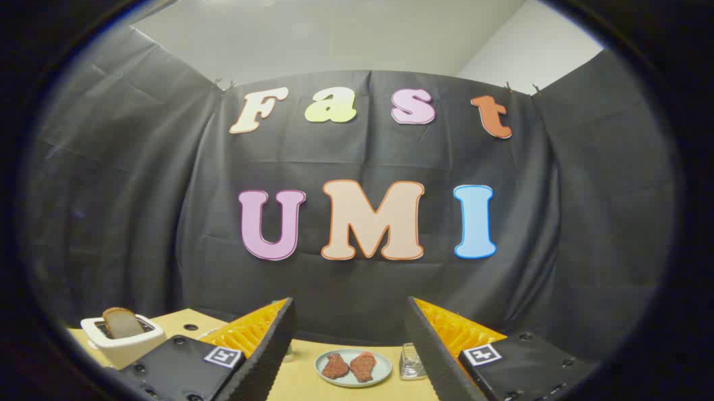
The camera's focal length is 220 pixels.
(1) Distance of the pale green plate at [352, 367] from camera < 18 cm?
A. No B. Yes
Solution: A
(2) Tell me the distance between the pale green plate at [352, 367] and the point at [317, 266].
A. 90.0 cm B. 42.2 cm
Solution: B
(3) How far does the camera sit from the point at [486, 147]?
A. 78.6 cm B. 53.9 cm C. 25.3 cm D. 37.0 cm
Solution: A
(4) Estimate how far from the lens the point at [403, 289] is.
A. 69.8 cm B. 47.3 cm
Solution: A
(5) From where this photo was taken, how far away is the point at [262, 269]?
A. 76.3 cm B. 49.0 cm
Solution: A
(6) is the point at [317, 266] further away than 30 cm from cam
A. No B. Yes
Solution: B
(7) Give me the range from the camera to the point at [406, 268].
A. 71.3 cm B. 143.0 cm C. 101.0 cm
Solution: A
(8) Give me the range from the camera to the point at [216, 261].
A. 48.3 cm B. 30.1 cm C. 124.1 cm D. 77.4 cm
Solution: D
